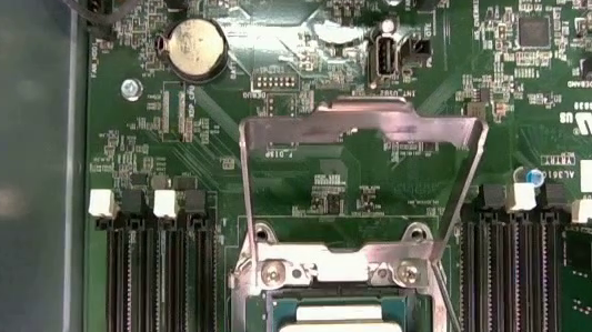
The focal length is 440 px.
To slide the coin battery @ 194,47 to the horizontal centre of the photo, which way should it move, right or left?
Answer:
right
If I flick the coin battery @ 194,47 sideways toward whichever left-or-right border of the image is farthest, does it go right or left?
Answer:
right
